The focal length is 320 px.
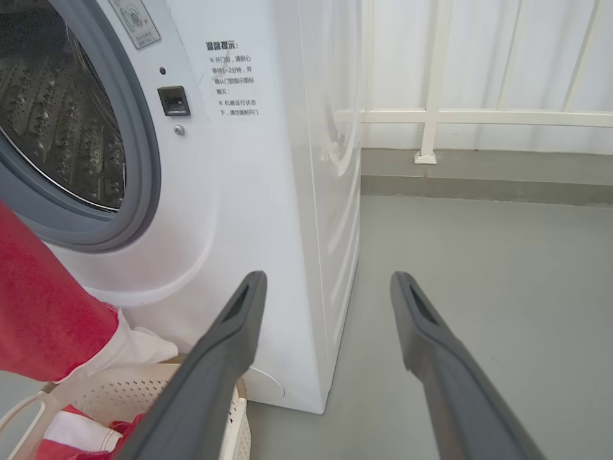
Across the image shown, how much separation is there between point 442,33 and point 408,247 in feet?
2.248

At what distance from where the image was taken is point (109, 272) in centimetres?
43.4

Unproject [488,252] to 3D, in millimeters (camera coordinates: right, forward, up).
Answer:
(508, 848, -62)

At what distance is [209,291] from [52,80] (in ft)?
1.991

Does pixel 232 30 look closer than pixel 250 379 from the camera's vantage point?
Yes

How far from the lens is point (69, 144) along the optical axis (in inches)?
26.45

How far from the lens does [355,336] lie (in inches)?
25.10

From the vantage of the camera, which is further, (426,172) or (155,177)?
(426,172)

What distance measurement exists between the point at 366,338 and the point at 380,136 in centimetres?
93.7

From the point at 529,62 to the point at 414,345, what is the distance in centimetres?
131.8

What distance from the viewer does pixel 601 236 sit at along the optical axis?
0.850 m

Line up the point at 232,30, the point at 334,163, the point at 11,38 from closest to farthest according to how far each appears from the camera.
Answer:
the point at 232,30, the point at 334,163, the point at 11,38

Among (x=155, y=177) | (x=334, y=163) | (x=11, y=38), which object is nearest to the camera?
(x=155, y=177)

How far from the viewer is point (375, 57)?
3.772 feet

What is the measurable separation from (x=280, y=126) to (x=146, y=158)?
152mm

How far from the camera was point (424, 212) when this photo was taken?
3.488 feet

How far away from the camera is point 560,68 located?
3.308 ft

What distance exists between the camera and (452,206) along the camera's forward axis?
108.4 centimetres

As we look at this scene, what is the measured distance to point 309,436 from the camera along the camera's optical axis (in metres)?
0.469

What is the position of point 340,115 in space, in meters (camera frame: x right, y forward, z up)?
(0.048, 0.441, 0.154)

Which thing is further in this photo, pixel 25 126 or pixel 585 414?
pixel 25 126

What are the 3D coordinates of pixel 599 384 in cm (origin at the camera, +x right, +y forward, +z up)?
(50.7, 48.4, -26.4)

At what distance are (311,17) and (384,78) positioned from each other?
1.007m
